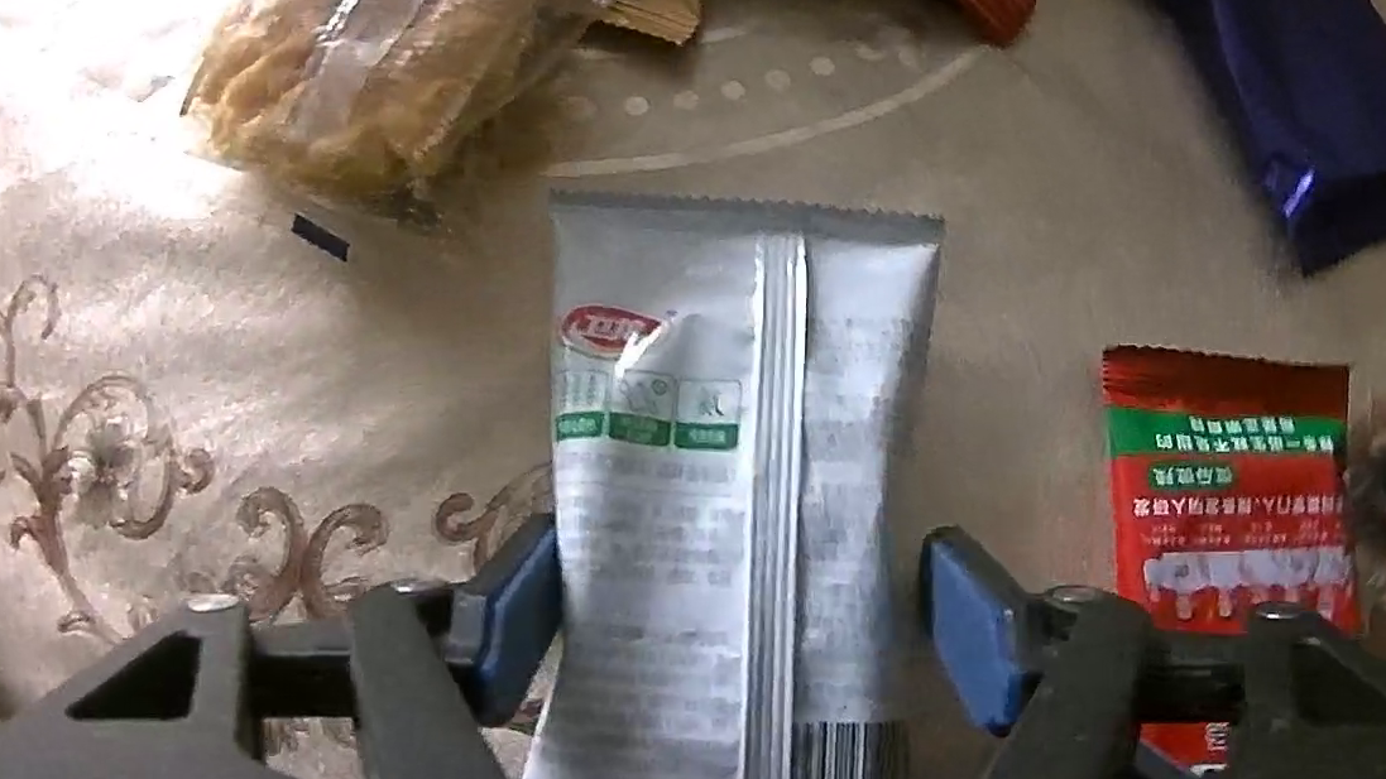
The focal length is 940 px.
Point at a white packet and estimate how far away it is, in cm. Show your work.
Location: (737, 352)
Opposite edges: (558, 511), (886, 528)
Size in the image = √((886 − 558)² + (528 − 511)²) = 328 px
True size ≈ 4.9 cm
Distance from the camera = focal length × true size ÷ size in the image = 940 × 4.9 ÷ 328 = 14.0 cm
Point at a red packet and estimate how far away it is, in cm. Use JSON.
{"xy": [1228, 450], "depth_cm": 16.2}
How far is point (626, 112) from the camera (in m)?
0.19
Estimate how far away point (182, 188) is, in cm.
18.2
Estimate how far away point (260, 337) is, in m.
0.17
